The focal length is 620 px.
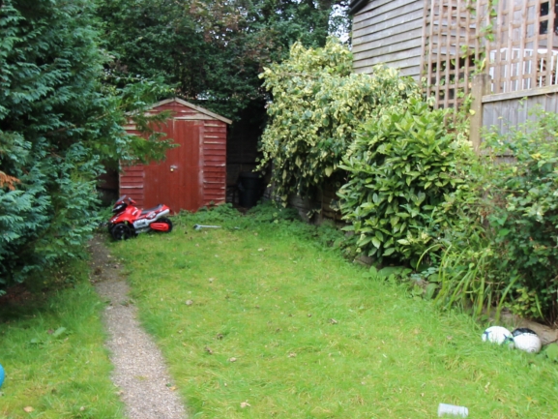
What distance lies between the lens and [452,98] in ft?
26.7

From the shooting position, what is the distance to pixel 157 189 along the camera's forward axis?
12396 mm

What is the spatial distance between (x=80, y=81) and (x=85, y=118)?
0.39m

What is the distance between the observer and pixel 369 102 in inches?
356

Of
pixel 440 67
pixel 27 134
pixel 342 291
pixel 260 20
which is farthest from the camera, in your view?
pixel 260 20

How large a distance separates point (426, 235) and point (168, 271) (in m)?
3.14

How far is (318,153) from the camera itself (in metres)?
9.38

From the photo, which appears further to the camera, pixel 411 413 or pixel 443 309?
pixel 443 309

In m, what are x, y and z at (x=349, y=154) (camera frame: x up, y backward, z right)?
(0.72, -8.17, 0.91)

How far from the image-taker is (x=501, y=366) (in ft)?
14.7

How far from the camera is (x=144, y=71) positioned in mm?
14066

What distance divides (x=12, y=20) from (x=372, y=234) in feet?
15.0

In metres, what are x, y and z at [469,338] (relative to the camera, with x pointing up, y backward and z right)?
(-1.02, -5.04, 1.50)

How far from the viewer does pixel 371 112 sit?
29.2 feet

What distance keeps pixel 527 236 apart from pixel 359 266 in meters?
2.94

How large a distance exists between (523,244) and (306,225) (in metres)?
5.98

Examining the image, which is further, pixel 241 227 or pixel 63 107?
pixel 241 227

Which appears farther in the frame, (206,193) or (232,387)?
(206,193)

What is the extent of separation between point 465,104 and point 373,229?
1.80 m

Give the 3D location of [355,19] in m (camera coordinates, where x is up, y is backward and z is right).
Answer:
(3.66, -12.03, 1.44)

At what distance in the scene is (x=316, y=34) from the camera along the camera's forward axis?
624 inches

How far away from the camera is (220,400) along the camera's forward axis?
397cm

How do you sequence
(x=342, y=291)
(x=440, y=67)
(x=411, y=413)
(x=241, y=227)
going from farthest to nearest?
1. (x=241, y=227)
2. (x=440, y=67)
3. (x=342, y=291)
4. (x=411, y=413)
